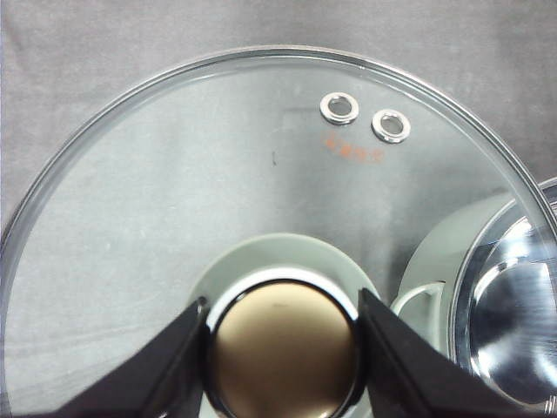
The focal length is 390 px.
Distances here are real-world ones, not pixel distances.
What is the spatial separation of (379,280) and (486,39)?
300 millimetres

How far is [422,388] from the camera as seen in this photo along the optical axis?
0.076 m

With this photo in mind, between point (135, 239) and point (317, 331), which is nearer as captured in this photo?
point (317, 331)

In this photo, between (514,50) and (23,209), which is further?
(514,50)

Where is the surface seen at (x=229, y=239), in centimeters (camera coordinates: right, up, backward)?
(-6.2, -3.3, -40.7)

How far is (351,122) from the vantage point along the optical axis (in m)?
0.194

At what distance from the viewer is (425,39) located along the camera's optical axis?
1.478ft

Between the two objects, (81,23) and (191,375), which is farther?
(81,23)

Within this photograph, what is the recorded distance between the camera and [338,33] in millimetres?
454

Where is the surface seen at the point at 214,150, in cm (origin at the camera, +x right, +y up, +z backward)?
(-8.1, 6.2, -42.3)

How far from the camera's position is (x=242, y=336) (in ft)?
0.333

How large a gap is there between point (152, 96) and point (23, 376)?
35.4 centimetres

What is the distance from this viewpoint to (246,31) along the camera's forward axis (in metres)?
0.455

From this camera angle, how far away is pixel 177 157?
1.378 feet

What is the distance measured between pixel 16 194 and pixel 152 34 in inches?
8.98

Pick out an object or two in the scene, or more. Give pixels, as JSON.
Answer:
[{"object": "glass lid", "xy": [218, 174]}]

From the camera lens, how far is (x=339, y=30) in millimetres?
454

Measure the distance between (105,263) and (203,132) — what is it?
0.168m
